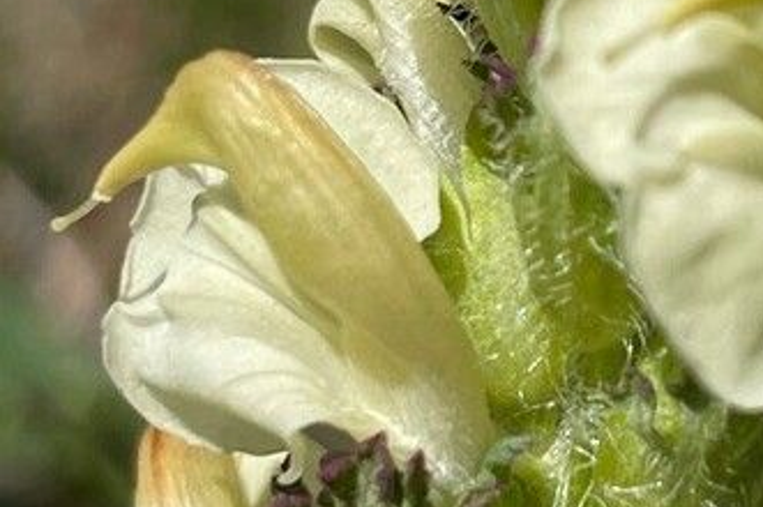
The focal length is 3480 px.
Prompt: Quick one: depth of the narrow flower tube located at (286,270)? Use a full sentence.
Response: Relative to the camera, the narrow flower tube located at (286,270) sits at a depth of 3.3 in.

